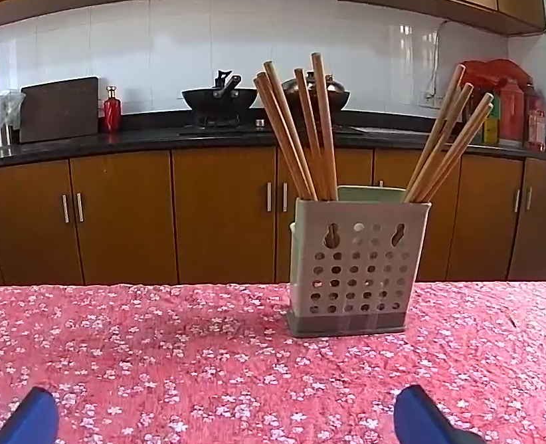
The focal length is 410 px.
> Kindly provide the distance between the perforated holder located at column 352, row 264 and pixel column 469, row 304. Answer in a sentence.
Measured point to point, the perforated holder located at column 352, row 264 and pixel column 469, row 304 are 0.22 m apart.
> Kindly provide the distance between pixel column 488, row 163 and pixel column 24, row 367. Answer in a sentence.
Measured point to point, pixel column 488, row 163 and pixel column 24, row 367 are 1.78 m apart.
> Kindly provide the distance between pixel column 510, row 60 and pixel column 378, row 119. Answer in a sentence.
Measured point to point, pixel column 510, row 60 and pixel column 378, row 119 are 1.02 m apart.
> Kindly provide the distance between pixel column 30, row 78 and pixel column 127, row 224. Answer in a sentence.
Measured point to point, pixel column 30, row 78 and pixel column 127, row 224 are 1.06 m apart.
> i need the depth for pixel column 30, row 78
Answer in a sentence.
The depth of pixel column 30, row 78 is 1.72 m.
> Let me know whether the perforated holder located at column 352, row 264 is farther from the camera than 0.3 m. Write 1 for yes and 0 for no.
1
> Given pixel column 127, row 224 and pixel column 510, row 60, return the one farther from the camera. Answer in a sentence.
Of the pair pixel column 127, row 224 and pixel column 510, row 60, the one farther out is pixel column 510, row 60.
